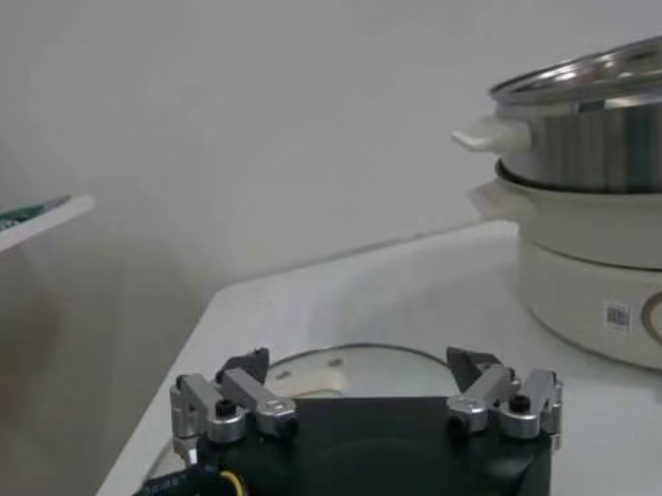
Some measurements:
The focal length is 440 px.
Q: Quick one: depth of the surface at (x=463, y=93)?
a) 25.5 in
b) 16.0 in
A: a
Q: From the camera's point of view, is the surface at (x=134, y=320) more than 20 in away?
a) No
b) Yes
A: b
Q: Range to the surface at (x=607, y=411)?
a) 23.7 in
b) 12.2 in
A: b
